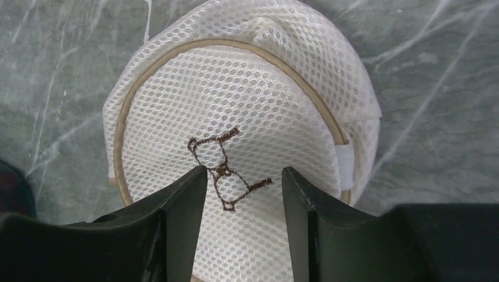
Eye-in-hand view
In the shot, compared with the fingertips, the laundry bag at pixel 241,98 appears higher.
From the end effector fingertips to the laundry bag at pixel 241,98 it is 4.3 cm.
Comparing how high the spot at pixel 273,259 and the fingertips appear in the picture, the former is lower.
